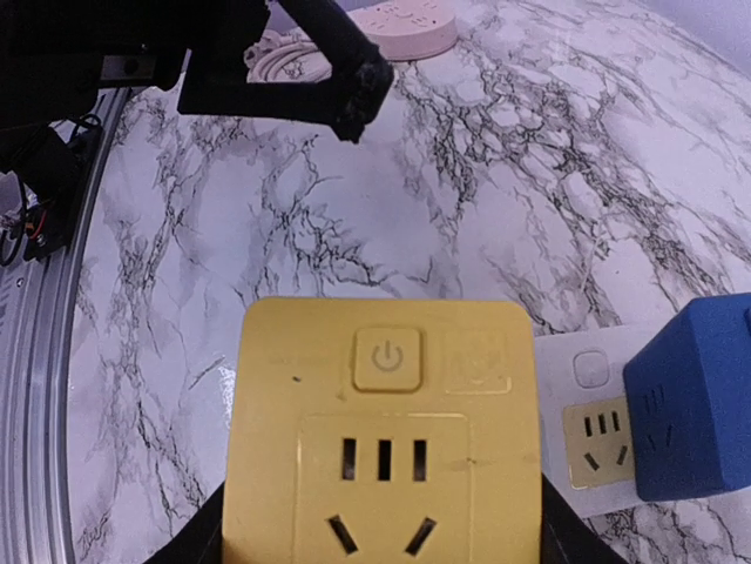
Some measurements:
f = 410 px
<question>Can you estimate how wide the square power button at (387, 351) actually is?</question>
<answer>12 millimetres.</answer>
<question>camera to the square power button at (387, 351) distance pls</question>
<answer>74 millimetres.</answer>
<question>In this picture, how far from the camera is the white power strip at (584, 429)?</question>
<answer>136 millimetres.</answer>
